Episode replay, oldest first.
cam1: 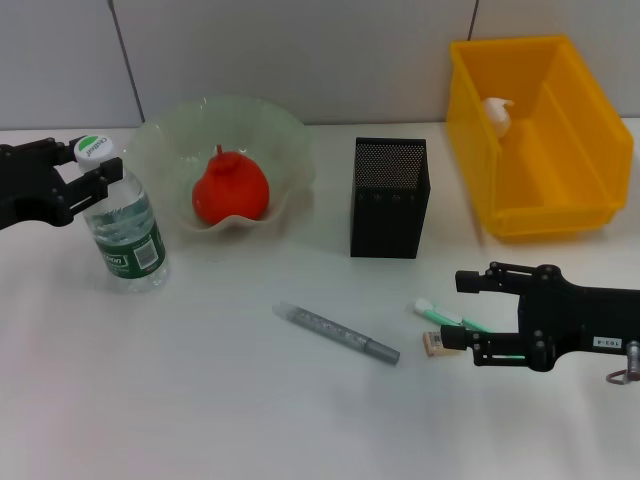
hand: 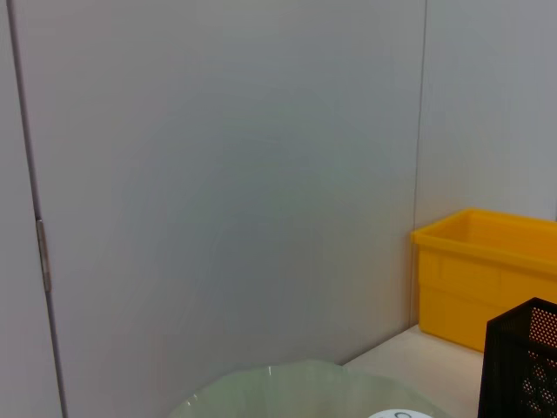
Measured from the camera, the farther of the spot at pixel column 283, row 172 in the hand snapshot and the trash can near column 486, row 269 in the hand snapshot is the trash can near column 486, row 269 in the hand snapshot.
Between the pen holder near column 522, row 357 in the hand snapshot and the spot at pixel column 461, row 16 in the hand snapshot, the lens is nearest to the pen holder near column 522, row 357 in the hand snapshot.
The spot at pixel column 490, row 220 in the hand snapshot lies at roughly 25.6 in from the camera.
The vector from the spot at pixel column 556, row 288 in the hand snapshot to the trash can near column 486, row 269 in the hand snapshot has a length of 2.5 in.
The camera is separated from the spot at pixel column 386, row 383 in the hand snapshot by 16.6 in.
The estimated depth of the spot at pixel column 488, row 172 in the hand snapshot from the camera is 27.6 in.
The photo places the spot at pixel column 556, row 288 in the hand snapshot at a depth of 19.3 in.
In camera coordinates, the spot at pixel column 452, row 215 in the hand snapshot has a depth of 25.3 in.
